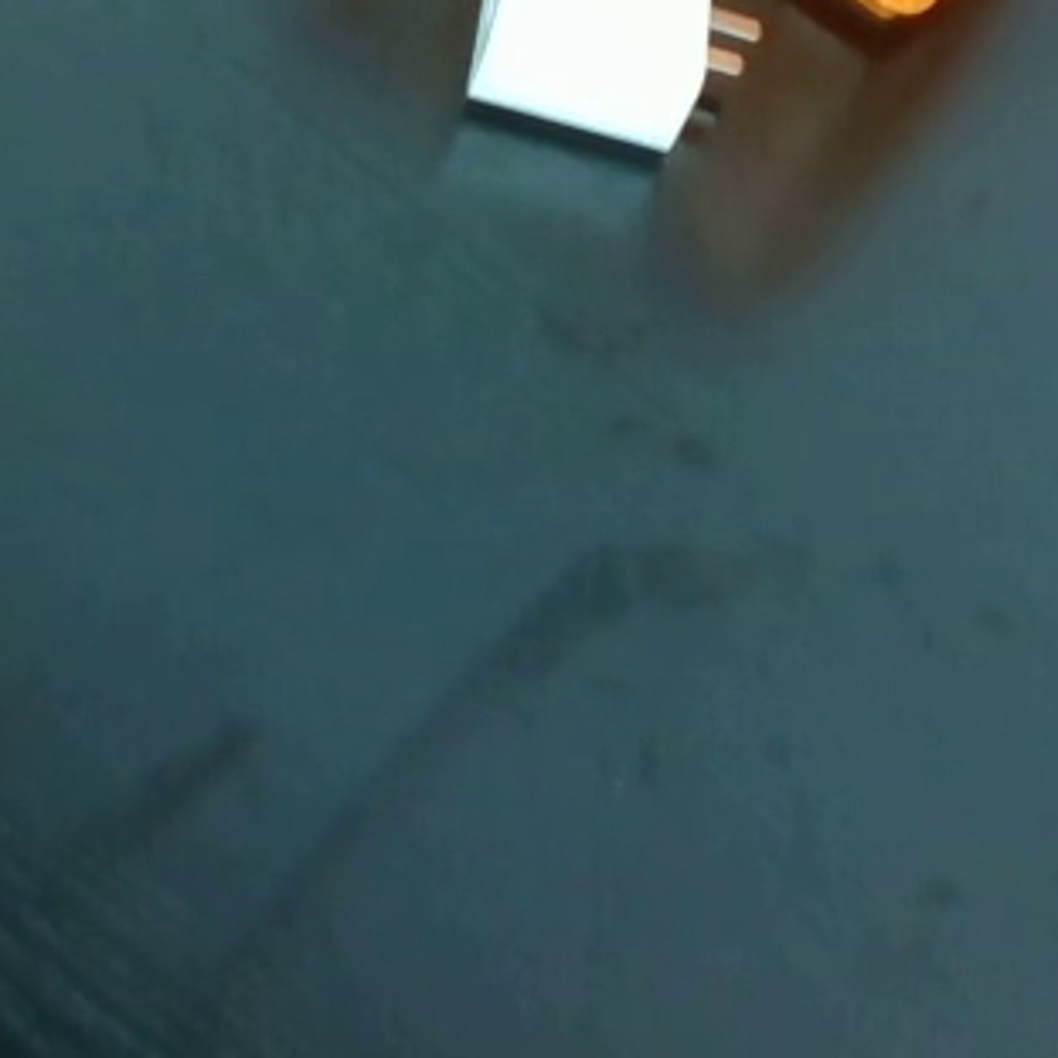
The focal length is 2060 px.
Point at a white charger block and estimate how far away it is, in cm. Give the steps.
Position in the image: (593, 22)
Edges: (486, 3), (709, 64)
Size in the image = √((709 - 486)² + (64 - 3)²) = 231 px
True size ≈ 5.5 cm
Distance from the camera = focal length · true size / size in the image = 2060 · 5.5 / 231 = 49.0 cm
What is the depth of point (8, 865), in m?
0.364
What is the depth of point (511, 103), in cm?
50.4
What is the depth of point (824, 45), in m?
0.554
